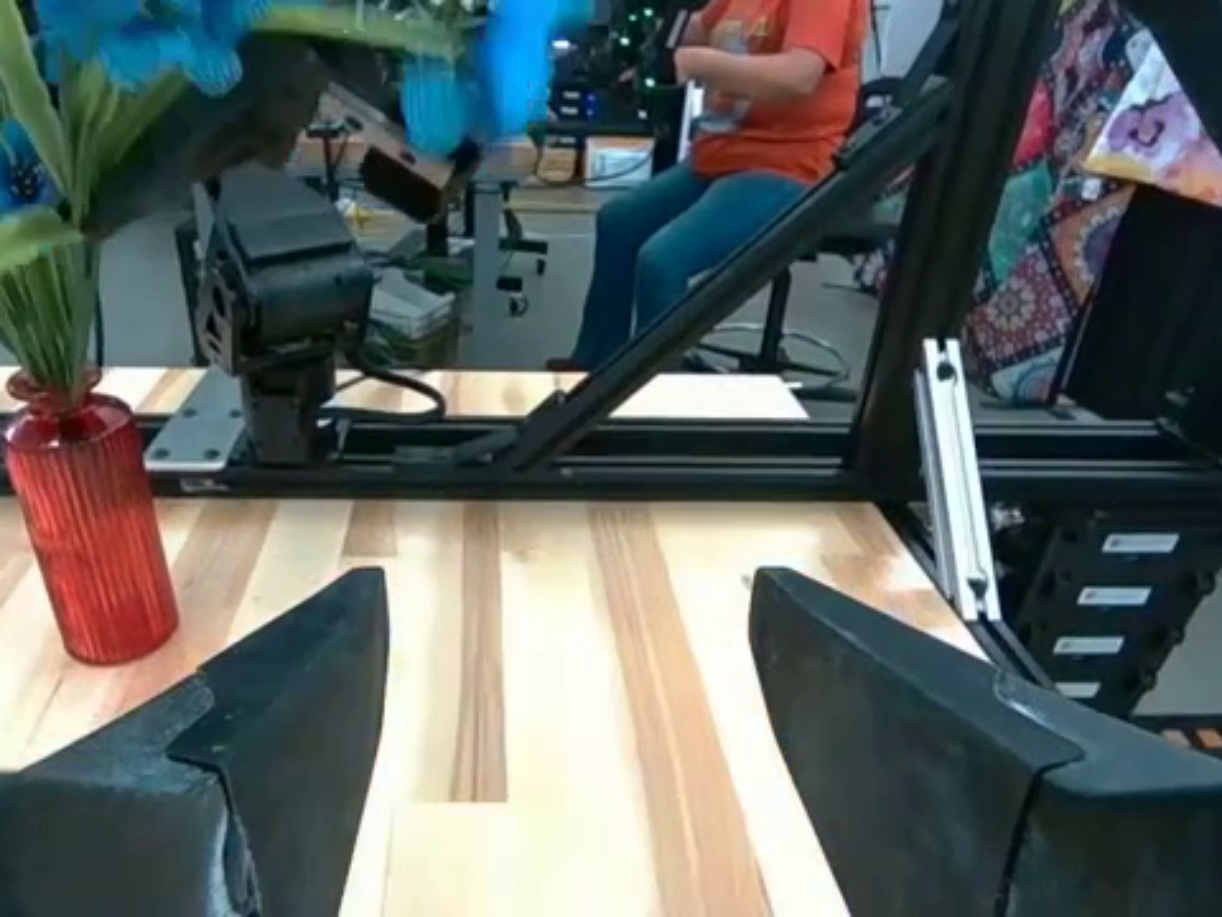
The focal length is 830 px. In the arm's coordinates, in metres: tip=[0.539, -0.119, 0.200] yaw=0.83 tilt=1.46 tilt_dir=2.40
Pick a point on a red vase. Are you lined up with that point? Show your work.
Red vase: pixel (70, 444)
Spot straight below the gripper: below the image
Error right in the image ≈ -0.178 m
Error up in the image ≈ 0.208 m
Image right, in the arm's axes = (cos(yaw), sin(yaw)) = (cos(0.83), sin(0.83)) = (0.675, 0.738)
Image up, in the arm's axes = (-sin(yaw), cos(yaw)) = (-0.738, 0.675)
Move = error right × image right + error up × image up = -0.178 × (0.675, 0.738) + 0.208 × (-0.738, 0.675) = (-0.274, 0.009) m
Target = tip + move = (0.539, -0.119) + (-0.274, 0.009) = (0.265, -0.110) m
Length of the move = √((-0.274)² + 0.009²) = 0.274 m
Lined up (within 0.02 m)? 0.274 ≥ 0.02, so no
